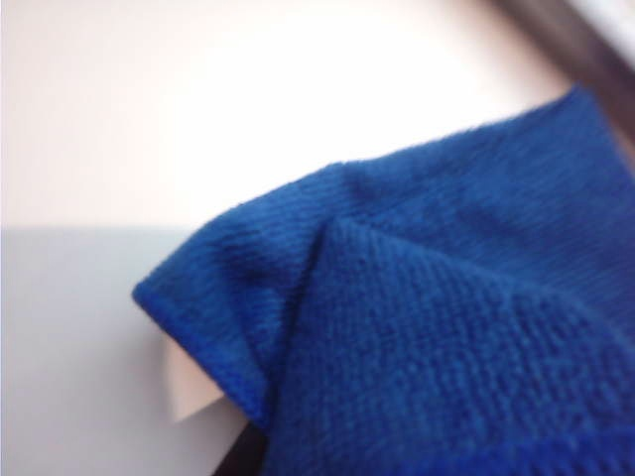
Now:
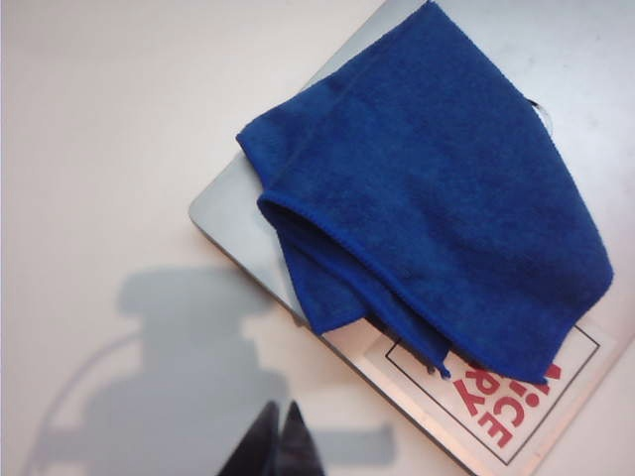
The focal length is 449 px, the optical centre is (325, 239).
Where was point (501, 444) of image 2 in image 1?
out of view
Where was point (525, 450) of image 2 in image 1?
out of view
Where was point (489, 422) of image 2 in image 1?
out of view
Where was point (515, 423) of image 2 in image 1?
out of view
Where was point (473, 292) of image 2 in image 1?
out of view
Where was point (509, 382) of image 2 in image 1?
out of view
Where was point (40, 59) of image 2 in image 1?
out of view
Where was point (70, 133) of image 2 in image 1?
out of view
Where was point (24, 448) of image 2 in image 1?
out of view
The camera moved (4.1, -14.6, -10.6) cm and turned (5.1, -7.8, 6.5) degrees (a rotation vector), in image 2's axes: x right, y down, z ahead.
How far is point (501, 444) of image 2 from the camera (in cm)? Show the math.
Same point in image 1: out of view, so can't triangulate
Depth by eye ≈ 21.8 cm
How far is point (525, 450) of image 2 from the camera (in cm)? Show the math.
Same point in image 1: out of view, so can't triangulate
Depth by eye ≈ 21.6 cm
